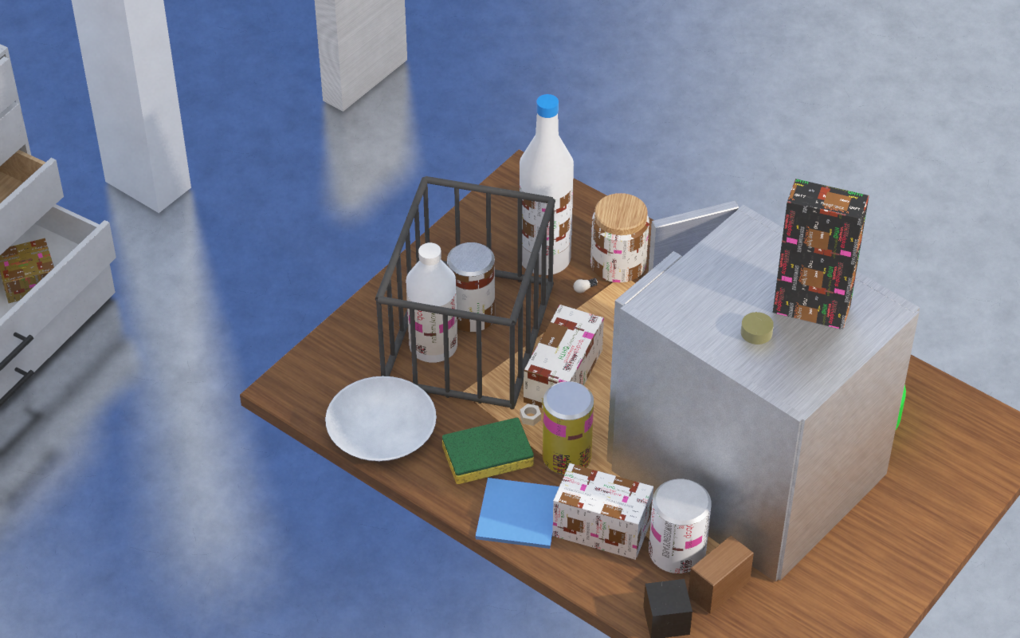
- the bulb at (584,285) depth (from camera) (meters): 3.11
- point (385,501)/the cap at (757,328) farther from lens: point (385,501)
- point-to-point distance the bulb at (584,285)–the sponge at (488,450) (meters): 0.35
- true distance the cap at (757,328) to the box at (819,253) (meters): 0.13
